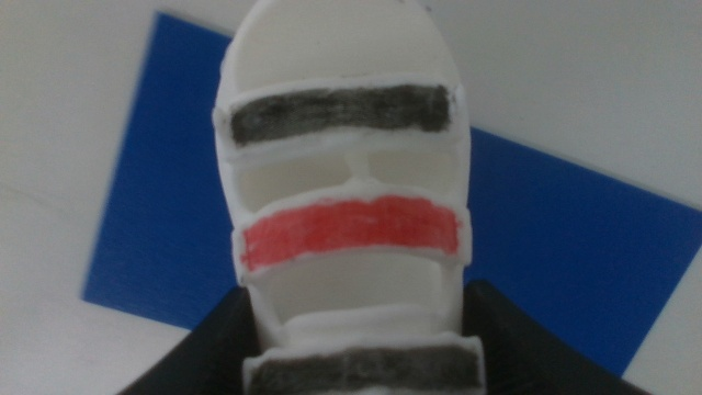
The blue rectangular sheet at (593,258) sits 0.187 meters from the camera.
